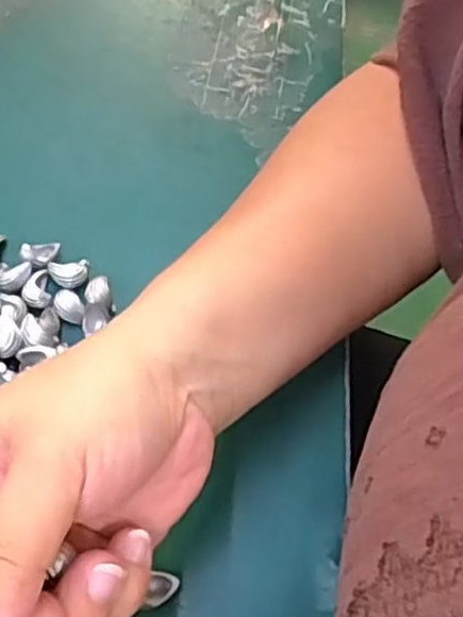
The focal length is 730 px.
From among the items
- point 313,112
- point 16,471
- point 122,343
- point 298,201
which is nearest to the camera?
point 16,471

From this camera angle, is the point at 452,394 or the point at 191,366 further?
the point at 191,366

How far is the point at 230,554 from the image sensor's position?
0.988 feet

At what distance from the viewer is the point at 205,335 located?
25.0cm

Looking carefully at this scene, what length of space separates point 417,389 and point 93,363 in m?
0.101

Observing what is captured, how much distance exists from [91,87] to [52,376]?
24.4cm

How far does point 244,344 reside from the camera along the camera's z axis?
0.258 m

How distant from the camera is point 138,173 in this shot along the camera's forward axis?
390 mm

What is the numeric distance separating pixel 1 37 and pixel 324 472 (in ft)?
1.026

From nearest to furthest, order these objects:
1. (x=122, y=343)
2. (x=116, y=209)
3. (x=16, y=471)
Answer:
(x=16, y=471), (x=122, y=343), (x=116, y=209)

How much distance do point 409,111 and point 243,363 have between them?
12.8 cm

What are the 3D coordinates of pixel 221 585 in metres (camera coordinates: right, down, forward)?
(-0.005, 0.106, 0.297)

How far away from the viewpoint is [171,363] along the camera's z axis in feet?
0.785

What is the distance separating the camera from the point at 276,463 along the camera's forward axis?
313mm

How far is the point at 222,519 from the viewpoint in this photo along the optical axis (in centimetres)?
30.5

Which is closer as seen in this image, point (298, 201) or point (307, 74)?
point (298, 201)

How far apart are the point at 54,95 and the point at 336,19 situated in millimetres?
180

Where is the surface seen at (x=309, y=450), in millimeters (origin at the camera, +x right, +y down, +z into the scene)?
(32, 58, 314)

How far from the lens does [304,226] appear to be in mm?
284

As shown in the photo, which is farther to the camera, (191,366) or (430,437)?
(191,366)

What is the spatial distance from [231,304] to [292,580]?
118mm

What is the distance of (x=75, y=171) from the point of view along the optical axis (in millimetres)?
391

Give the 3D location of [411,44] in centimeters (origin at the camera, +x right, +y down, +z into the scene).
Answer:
(7.4, -10.9, 29.5)
